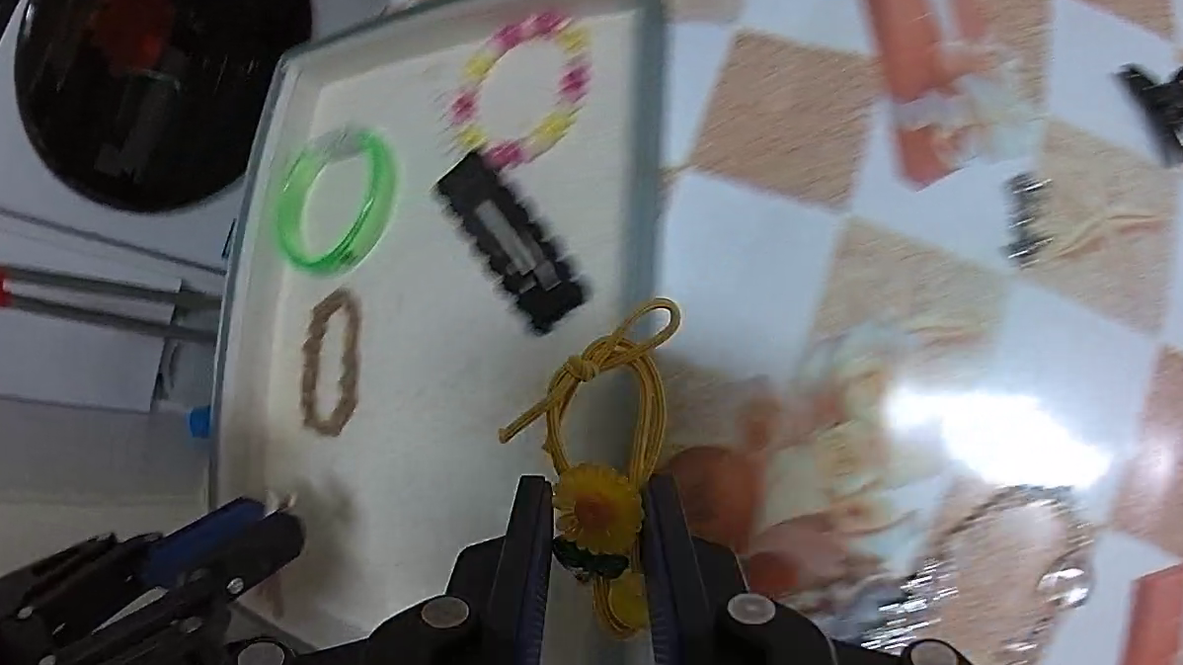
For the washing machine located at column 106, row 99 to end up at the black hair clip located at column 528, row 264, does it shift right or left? Right.
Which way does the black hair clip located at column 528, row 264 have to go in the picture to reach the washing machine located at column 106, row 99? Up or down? Up.
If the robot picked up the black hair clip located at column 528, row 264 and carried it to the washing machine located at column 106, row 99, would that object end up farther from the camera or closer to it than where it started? Farther.
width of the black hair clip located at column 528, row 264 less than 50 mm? Yep.
